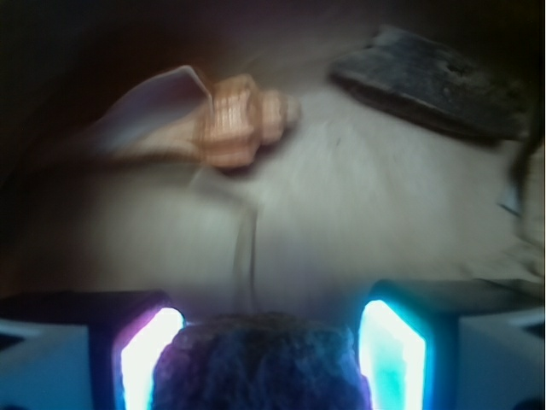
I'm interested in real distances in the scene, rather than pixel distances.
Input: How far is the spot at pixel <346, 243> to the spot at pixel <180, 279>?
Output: approx. 6.6cm
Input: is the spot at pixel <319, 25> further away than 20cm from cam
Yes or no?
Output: no
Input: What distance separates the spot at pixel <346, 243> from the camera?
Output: approx. 10.8cm
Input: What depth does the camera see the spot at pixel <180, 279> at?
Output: approx. 11.0cm
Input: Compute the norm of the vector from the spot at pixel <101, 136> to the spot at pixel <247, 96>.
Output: approx. 5.9cm
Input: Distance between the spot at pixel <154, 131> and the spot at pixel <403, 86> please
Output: approx. 9.4cm
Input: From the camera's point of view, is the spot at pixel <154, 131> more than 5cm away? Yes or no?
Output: yes
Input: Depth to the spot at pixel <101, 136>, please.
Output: approx. 10.6cm
